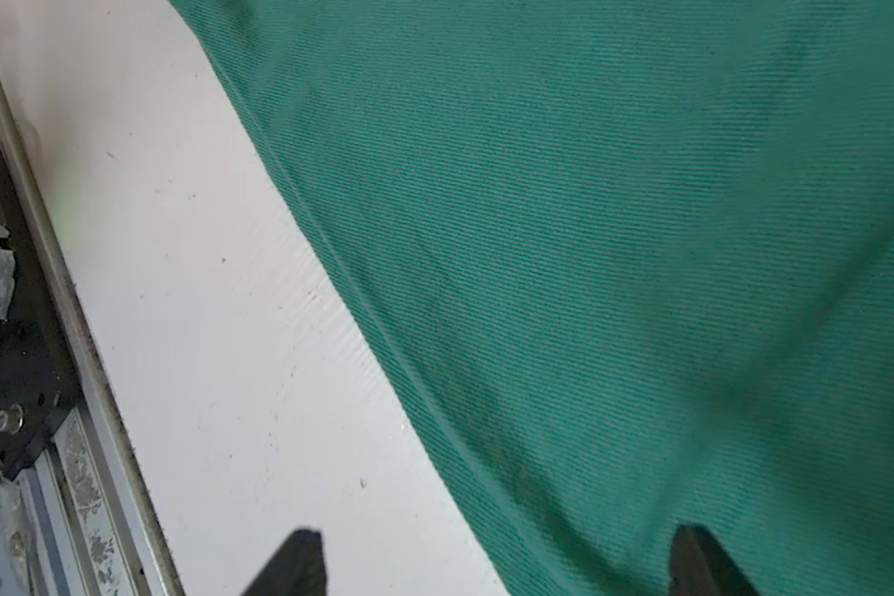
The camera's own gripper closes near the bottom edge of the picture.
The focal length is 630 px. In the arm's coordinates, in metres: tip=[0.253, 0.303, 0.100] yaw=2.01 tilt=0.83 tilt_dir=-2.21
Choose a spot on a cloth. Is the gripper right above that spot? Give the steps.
Cloth: pixel (786, 50)
Where the gripper would land: (629, 479)
Gap right in the image ≈ 0.050 m
Gap up in the image ≈ 0.104 m
Image right, in the arm's axes = (cos(yaw), sin(yaw)) = (cos(2.01), sin(2.01)) = (-0.425, 0.905)
Image up, in the arm's axes = (-sin(yaw), cos(yaw)) = (-0.905, -0.425)
Move = gap right × image right + gap up × image up = 0.050 × (-0.425, 0.905) + 0.104 × (-0.905, -0.425) = (-0.115, 0.001) m
New position = tip + move = (0.253, 0.303) + (-0.115, 0.001) = (0.138, 0.304) m
Distance to move = √((-0.115)² + 0.001²) = 0.115 m
Lined up (within 0.02 m)? 0.115 ≥ 0.02, so no
